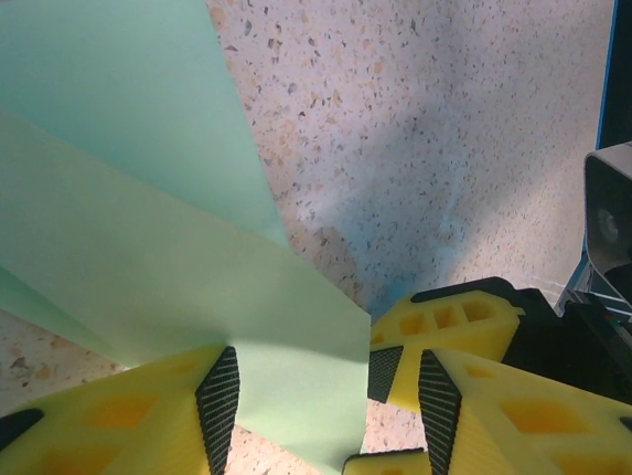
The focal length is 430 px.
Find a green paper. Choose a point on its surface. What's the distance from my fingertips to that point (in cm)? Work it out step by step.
Where the fingertips would meet: pixel (328, 367), depth ≈ 9.3 cm
Green paper: pixel (160, 276), depth ≈ 9.3 cm
Ahead = object depth - fingertip depth = 9.3 - 9.3 = 0.0 cm
Right of the fingertips ≈ -3.7 cm
Down from the fingertips ≈ -2.0 cm
Distance = √(ahead² + right² + down²) = √(0.0² + (-3.7)² + (-2.0)²) = 4.2 cm
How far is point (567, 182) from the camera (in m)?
0.402
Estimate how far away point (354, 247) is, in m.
0.156
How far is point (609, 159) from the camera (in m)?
0.115
